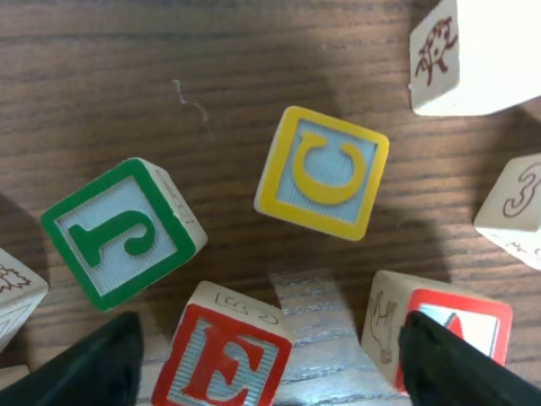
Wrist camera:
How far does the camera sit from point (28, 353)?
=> About 119 mm.
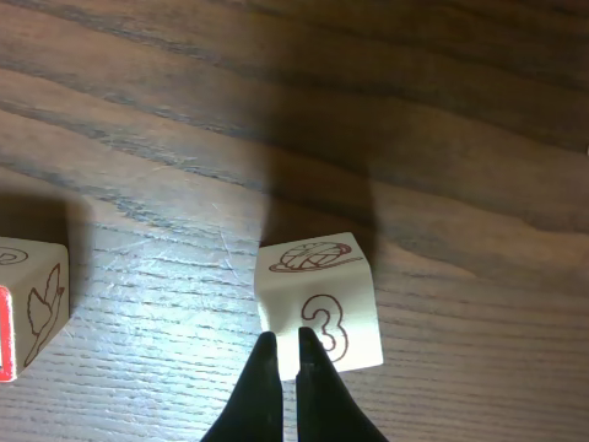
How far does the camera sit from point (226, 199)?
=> About 124 mm.
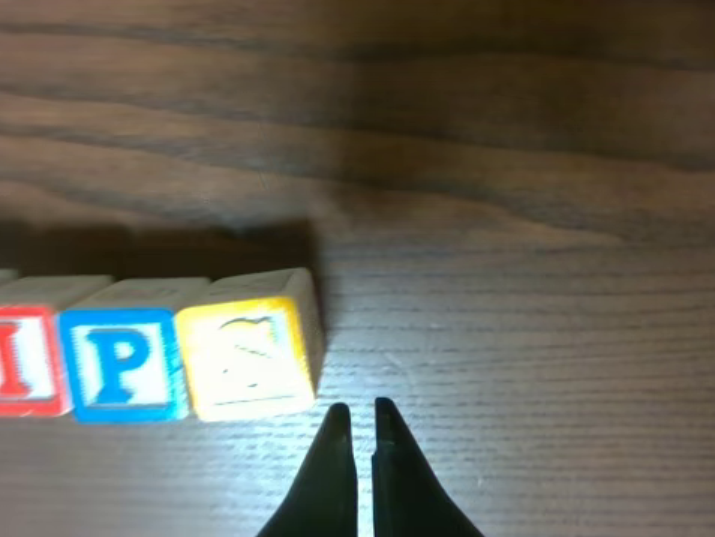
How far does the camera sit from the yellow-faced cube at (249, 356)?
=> About 117 mm.
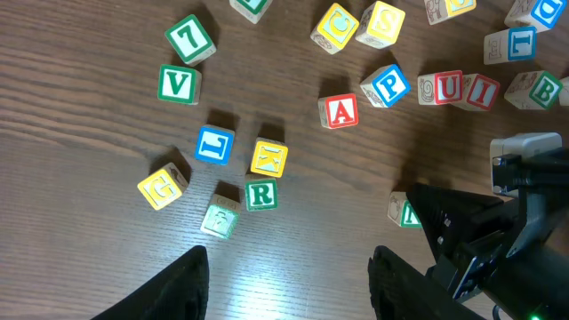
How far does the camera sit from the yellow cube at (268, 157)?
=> About 271 mm.
